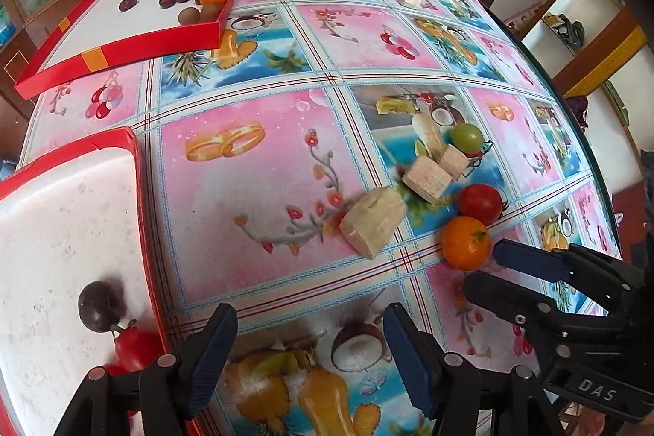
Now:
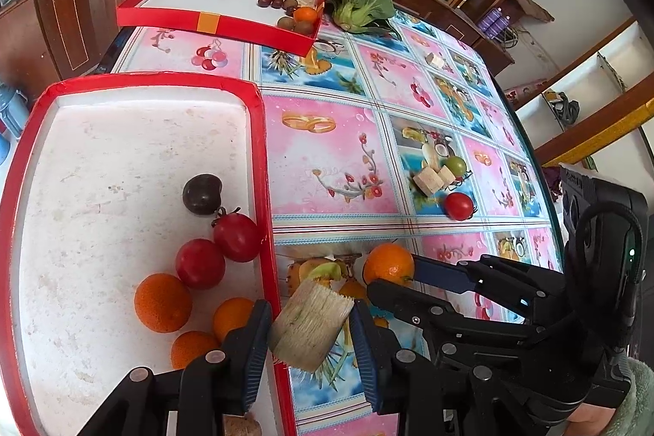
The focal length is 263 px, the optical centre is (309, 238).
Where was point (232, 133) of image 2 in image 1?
[124, 200]
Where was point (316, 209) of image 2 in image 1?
[246, 280]
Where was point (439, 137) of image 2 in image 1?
[435, 98]
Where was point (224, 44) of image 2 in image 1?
[121, 74]
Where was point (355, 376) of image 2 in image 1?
out of view
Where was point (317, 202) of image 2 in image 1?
[247, 268]
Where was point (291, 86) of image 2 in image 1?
[198, 96]
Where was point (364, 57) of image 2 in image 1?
[307, 19]
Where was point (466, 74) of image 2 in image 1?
[454, 9]
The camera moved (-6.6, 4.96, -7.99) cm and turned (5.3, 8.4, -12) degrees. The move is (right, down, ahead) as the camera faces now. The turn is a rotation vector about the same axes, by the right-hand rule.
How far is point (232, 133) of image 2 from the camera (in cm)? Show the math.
Match in image 1: (124, 200)
Lens distortion: too large to triangulate
Depth ≈ 20.2 cm
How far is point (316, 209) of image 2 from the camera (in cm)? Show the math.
Match in image 1: (246, 280)
Lens distortion: small
Without the rotation = (246, 280) rotated by (-5.3, -8.4, 12) degrees = (191, 289)
Disparity in x = 191 - 316 = -125 px
Pixels from centre = 191 - 309 = -118 px
Depth = (focal length × move right - pixels from centre × move ahead) / disparity = (263 × (-6.6) - (-118) × (-7.99)) / (-125) = (-1735.8 - 942.82) / (-125) = -2678.62 / (-125) = 21.4 cm
